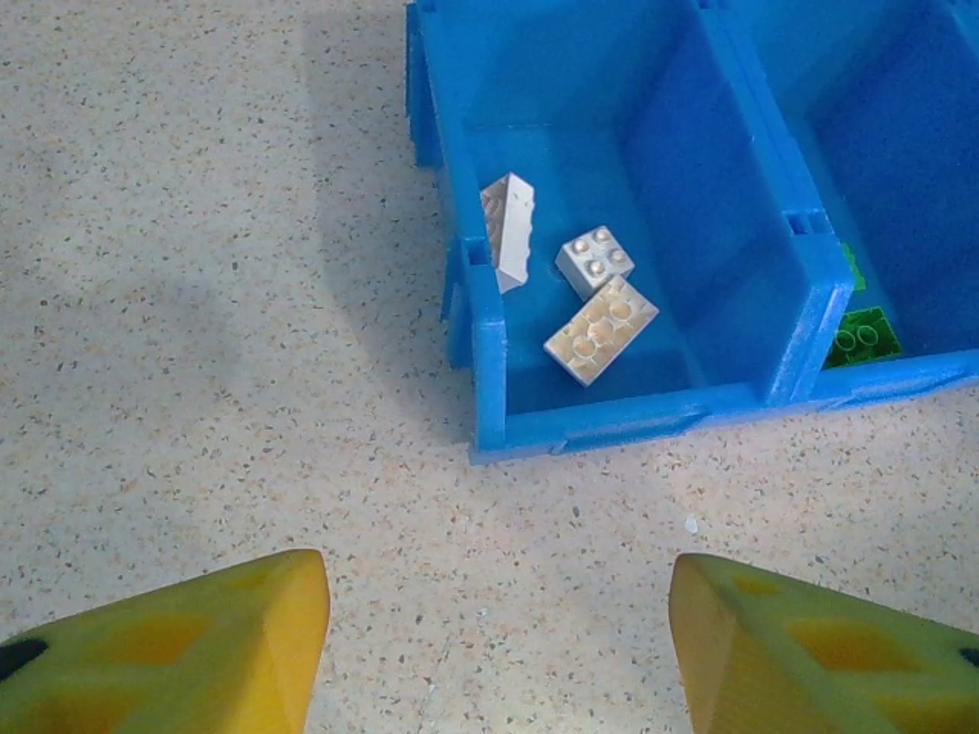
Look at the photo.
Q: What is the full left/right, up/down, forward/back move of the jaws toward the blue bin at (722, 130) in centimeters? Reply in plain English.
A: I'd say 10.9 cm to the right, 4.4 cm up and 24.7 cm forward.
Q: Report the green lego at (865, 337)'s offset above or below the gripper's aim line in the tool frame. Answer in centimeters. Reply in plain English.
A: The TCP, moving up or down in the gripper frame to center on the green lego at (865, 337), needs to go 7.2 cm down.
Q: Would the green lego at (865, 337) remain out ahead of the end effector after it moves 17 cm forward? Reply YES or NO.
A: YES
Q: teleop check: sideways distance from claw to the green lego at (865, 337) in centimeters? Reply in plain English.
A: About 21.8 cm to the right.
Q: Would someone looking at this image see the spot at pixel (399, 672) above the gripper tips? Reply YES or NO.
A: NO.
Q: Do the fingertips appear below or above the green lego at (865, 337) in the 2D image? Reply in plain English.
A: In the 2D image, the fingertips are below the green lego at (865, 337).
